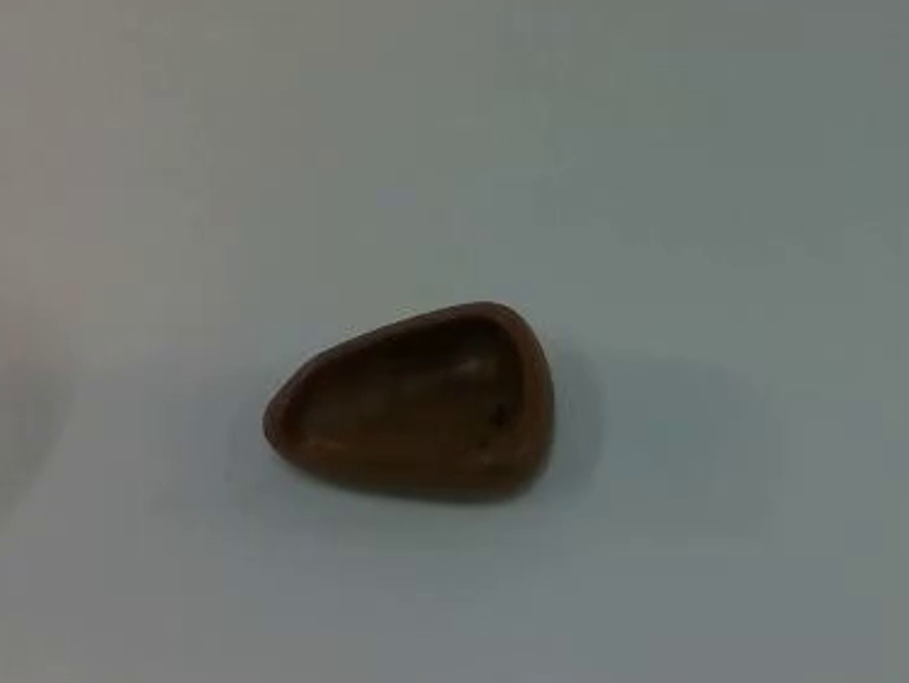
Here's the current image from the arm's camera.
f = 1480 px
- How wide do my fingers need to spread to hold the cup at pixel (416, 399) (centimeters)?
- 6.1 cm.
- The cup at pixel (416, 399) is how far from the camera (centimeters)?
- 50.4 cm.
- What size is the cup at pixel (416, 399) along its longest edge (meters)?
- 0.093 m.
